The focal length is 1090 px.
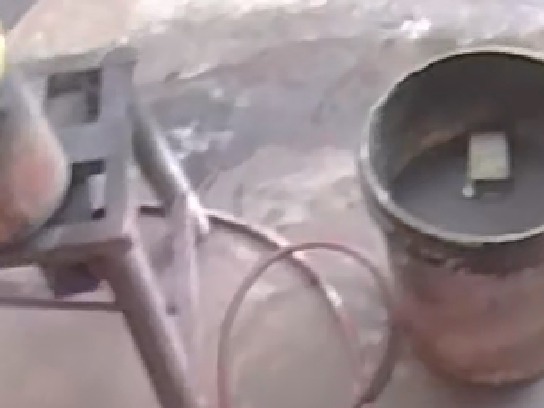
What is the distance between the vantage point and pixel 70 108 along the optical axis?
1243mm

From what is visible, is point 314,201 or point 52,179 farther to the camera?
point 314,201

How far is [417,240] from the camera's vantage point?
1.199 meters

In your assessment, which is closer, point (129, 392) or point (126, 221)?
point (126, 221)

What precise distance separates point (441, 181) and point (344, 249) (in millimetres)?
203

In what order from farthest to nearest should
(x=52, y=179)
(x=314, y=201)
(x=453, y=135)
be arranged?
(x=314, y=201), (x=453, y=135), (x=52, y=179)

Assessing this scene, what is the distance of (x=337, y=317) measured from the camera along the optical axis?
5.045 feet

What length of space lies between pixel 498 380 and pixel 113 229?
57.5cm

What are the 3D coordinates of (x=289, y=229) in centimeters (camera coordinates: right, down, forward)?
(2.5, 3.8, 161.3)

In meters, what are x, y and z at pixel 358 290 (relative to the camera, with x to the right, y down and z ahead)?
(0.122, 0.122, 1.540)

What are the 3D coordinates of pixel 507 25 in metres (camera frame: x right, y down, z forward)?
(0.389, -0.295, 1.776)

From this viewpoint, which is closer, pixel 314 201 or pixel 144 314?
pixel 144 314

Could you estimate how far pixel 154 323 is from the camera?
1.209 meters

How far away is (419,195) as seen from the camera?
4.505 ft

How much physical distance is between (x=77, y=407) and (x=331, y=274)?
0.386m

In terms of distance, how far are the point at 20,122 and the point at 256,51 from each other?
84.5cm

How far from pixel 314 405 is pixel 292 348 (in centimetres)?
8.7

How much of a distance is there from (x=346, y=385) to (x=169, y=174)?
1.235ft

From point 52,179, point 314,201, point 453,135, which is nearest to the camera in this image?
point 52,179

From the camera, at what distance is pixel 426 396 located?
1.459m

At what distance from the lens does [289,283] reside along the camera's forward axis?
5.116ft

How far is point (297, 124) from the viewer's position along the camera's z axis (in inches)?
67.52

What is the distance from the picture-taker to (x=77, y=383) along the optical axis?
5.035 ft
